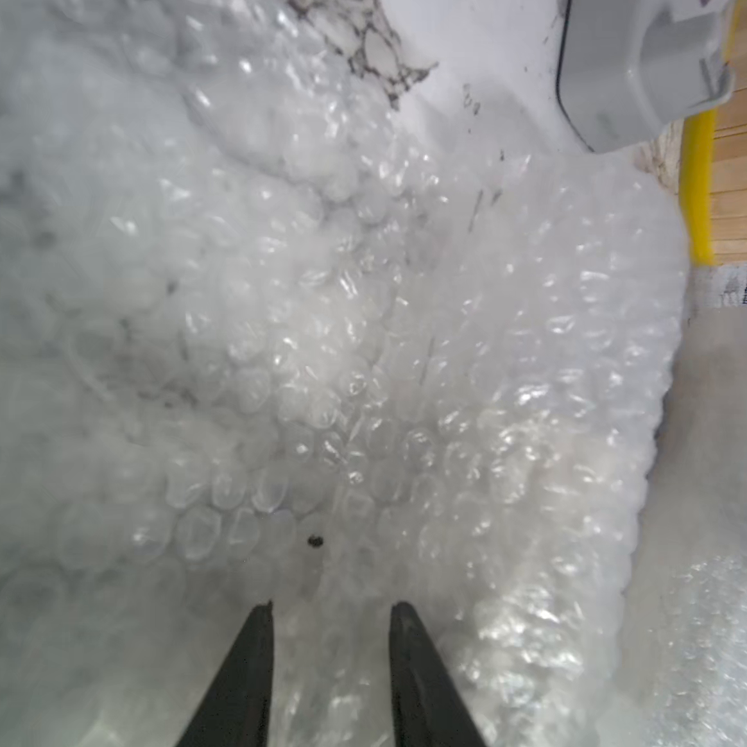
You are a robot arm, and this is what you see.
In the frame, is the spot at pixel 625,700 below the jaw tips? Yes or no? yes
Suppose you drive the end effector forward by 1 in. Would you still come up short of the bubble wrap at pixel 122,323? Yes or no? no
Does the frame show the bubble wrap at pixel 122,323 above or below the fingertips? above
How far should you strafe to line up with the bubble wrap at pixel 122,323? left by 3.5 cm
